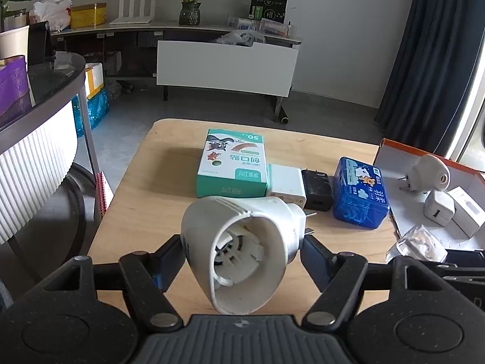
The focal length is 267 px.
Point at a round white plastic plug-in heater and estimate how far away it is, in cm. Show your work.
Position in the image: (238, 250)
Endpoints: (186, 255), (295, 255)
Apparent span = 295 − 186 = 109 px
True span ≈ 4.9 cm
Depth = focal length × true span ÷ apparent span = 267 × 4.9 ÷ 109 = 12.0 cm
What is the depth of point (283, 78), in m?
1.080
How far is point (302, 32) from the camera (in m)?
1.329
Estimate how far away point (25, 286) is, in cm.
41.9
